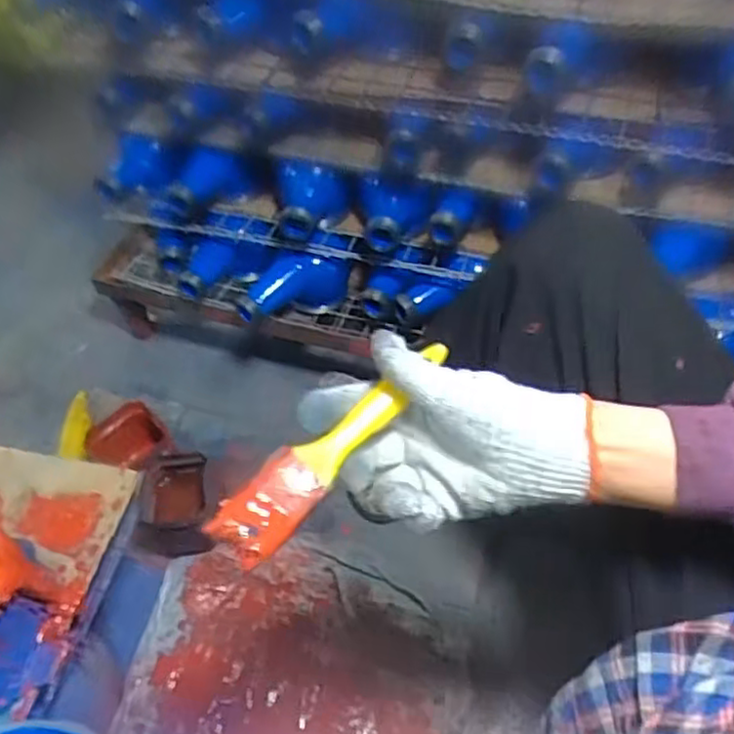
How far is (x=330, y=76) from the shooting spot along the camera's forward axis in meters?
0.684

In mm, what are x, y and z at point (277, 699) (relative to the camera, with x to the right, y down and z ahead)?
(-90, 334, 705)

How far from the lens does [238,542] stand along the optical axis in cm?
39.0

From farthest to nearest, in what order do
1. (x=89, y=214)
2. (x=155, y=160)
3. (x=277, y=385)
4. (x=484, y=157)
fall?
1. (x=89, y=214)
2. (x=277, y=385)
3. (x=155, y=160)
4. (x=484, y=157)

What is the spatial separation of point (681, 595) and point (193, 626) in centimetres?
51.8

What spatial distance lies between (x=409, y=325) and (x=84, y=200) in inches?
23.80

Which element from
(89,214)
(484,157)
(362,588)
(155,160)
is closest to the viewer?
(484,157)

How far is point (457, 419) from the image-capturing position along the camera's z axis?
0.394 m

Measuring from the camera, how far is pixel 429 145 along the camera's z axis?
26.46 inches

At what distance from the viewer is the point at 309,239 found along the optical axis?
832 millimetres

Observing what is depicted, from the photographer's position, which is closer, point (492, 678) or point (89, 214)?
point (492, 678)

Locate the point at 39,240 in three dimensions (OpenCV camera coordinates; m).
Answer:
(-0.549, -0.212, 1.176)

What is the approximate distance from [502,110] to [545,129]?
4.1 cm

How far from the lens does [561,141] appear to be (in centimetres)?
61.6

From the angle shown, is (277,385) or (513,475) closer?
(513,475)

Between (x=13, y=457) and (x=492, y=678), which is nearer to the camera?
(x=13, y=457)

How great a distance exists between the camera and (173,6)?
66.5cm

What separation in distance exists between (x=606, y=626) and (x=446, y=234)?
444 millimetres

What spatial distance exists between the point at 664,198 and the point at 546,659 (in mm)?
479

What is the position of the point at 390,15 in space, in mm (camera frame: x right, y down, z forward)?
(19, -286, 571)

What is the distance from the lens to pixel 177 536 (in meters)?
0.778

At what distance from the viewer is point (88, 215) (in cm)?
111.6

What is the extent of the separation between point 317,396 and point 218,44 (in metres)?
0.439
